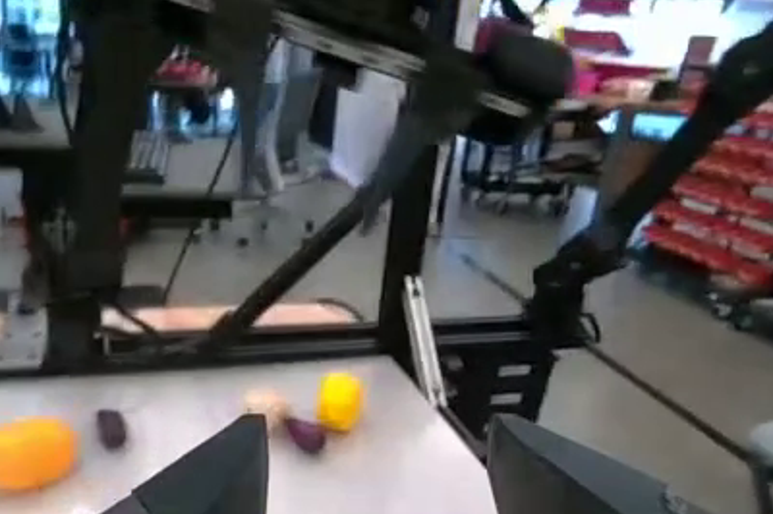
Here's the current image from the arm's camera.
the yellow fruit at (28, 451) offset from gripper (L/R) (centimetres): left: 23.8
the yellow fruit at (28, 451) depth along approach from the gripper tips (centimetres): 32.5
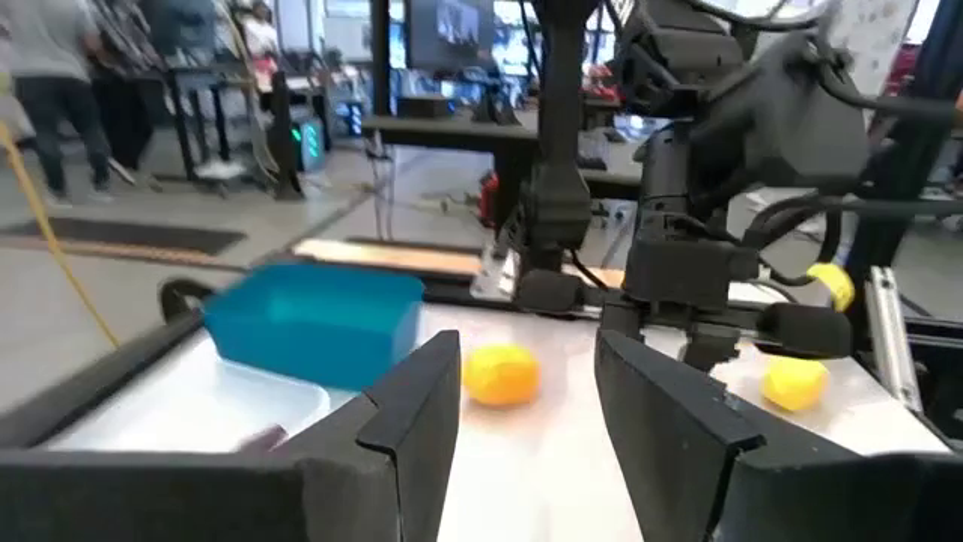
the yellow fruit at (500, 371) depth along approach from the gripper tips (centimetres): 27.5
